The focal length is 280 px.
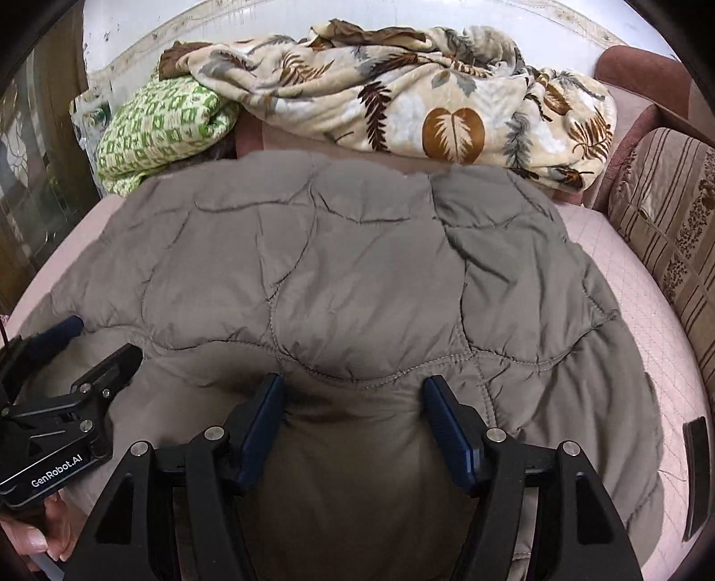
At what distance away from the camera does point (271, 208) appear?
160 mm

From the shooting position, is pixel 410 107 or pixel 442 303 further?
pixel 410 107

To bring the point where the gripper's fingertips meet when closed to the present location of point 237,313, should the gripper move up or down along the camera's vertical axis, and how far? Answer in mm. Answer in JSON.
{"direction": "up", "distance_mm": 34}

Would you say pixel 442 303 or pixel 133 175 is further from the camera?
pixel 133 175

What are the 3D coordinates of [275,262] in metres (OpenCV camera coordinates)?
(-0.040, -0.023, 0.135)

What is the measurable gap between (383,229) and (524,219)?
10.4cm

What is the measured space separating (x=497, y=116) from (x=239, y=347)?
51.3cm

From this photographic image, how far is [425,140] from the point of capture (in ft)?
1.30

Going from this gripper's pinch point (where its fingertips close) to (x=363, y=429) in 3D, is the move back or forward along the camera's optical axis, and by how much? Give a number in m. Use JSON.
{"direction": "back", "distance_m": 0.027}

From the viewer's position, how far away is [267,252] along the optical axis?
0.14 meters

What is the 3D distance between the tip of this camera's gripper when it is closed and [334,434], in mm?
32

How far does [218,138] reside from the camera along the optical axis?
0.44 m

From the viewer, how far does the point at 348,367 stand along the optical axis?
113 mm

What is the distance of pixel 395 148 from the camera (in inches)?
16.66

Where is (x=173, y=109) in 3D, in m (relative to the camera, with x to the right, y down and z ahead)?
(-0.364, -0.402, 0.356)

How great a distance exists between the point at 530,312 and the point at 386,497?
106 mm

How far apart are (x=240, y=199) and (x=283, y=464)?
0.16 meters

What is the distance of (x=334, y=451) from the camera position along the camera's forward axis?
0.320 feet

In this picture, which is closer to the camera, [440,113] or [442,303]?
[442,303]

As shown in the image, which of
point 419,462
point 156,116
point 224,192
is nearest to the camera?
point 419,462

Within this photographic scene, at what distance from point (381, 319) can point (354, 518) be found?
83 millimetres

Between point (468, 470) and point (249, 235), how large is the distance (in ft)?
0.49

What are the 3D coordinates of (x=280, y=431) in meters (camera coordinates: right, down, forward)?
(-0.030, 0.051, 0.104)

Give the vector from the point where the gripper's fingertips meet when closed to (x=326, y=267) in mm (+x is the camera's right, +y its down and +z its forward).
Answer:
(-14, -57, 5)

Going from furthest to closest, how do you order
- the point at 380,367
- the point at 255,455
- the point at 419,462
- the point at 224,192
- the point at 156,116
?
the point at 156,116, the point at 224,192, the point at 380,367, the point at 419,462, the point at 255,455

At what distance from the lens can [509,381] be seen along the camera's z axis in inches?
4.01

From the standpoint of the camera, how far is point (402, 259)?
13.8 cm
